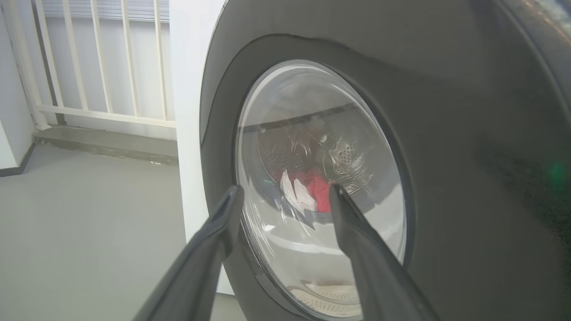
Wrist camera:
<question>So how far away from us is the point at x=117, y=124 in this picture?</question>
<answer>approx. 124.1 centimetres</answer>
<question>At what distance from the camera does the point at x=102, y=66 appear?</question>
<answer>approx. 107.9 centimetres</answer>
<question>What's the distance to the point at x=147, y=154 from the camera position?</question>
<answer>approx. 115.4 centimetres</answer>
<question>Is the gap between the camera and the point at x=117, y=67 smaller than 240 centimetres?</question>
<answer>yes</answer>
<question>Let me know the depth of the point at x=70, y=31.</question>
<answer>approx. 102.2 centimetres</answer>
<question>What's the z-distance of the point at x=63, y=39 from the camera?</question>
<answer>approx. 104.4 centimetres</answer>
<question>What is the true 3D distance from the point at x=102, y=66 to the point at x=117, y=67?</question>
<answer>approx. 7.4 centimetres</answer>
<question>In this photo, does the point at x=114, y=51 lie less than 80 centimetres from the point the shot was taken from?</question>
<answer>no</answer>
